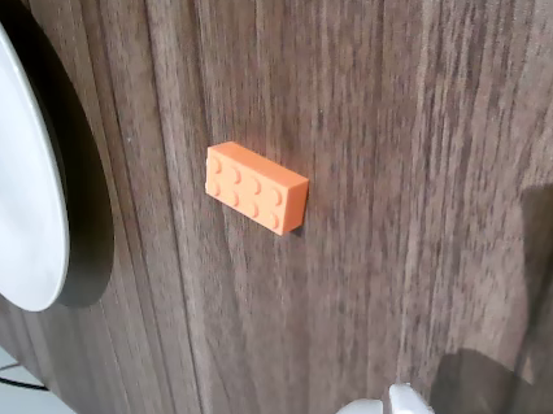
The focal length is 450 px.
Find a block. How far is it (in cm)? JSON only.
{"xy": [256, 186], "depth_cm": 14.2}
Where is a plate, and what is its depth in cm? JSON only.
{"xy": [7, 165], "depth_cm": 25.7}
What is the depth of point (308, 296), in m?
0.17
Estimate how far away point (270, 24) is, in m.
0.13
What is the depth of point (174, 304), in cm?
22.0
